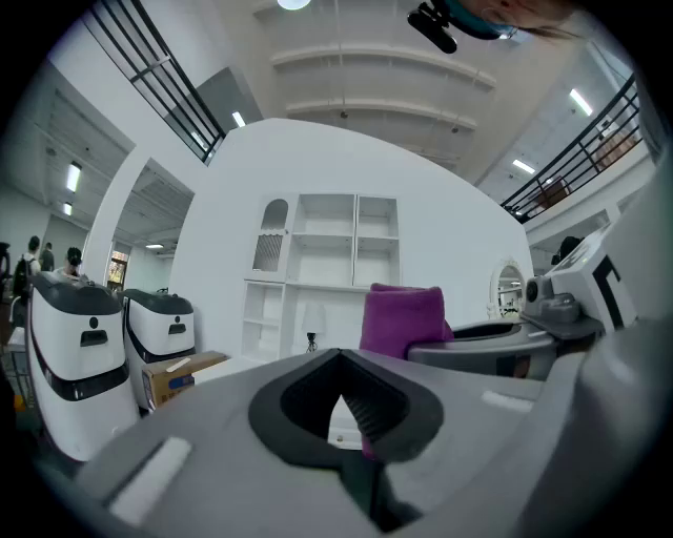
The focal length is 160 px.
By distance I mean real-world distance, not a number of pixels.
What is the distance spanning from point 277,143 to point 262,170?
489mm

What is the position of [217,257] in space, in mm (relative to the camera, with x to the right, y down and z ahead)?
(-1141, -121, 1276)

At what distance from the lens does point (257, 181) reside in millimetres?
1429

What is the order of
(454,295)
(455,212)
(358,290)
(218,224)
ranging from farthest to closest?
(218,224) → (455,212) → (454,295) → (358,290)

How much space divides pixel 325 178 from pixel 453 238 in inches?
49.55

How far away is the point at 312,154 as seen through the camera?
1450 mm

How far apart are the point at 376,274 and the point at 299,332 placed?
703 millimetres

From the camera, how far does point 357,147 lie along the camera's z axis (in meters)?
1.440

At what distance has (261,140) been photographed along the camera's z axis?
161.8 cm

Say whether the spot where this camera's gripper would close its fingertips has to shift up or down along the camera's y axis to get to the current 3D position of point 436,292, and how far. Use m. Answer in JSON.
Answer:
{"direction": "up", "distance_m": 0.037}

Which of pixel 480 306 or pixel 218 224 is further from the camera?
pixel 218 224

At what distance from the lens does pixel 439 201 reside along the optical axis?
1.237 meters

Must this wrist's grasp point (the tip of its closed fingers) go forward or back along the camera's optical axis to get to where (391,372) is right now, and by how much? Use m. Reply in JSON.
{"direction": "back", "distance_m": 0.042}

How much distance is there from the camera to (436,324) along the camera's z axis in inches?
4.27

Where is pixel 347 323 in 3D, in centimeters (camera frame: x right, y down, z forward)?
(6.1, 36.9, 108.3)

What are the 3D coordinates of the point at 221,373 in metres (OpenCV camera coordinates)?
(-0.578, 0.507, 0.594)

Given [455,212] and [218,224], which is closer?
[455,212]

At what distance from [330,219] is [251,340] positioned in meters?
1.091

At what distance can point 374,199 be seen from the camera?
1.012 m

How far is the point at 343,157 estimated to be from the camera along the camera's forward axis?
4.634 feet

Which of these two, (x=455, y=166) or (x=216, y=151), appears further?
(x=216, y=151)

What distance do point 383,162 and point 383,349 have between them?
1744mm

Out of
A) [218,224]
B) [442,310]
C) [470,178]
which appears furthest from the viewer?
[470,178]

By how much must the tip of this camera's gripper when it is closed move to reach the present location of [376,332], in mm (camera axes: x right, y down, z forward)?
(24, -2, 15)

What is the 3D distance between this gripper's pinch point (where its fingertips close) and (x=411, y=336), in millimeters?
50

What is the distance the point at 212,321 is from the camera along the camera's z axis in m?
1.155

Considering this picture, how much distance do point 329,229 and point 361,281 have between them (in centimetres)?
47.5
